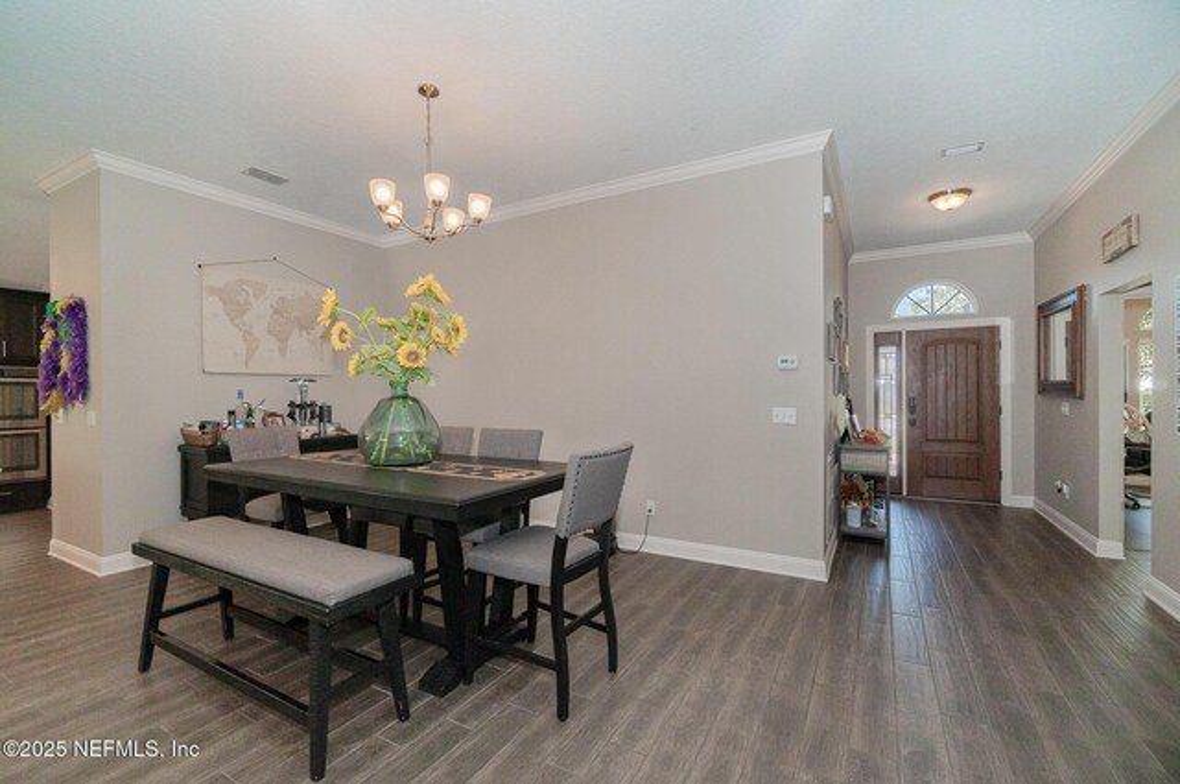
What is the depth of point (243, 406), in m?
4.309
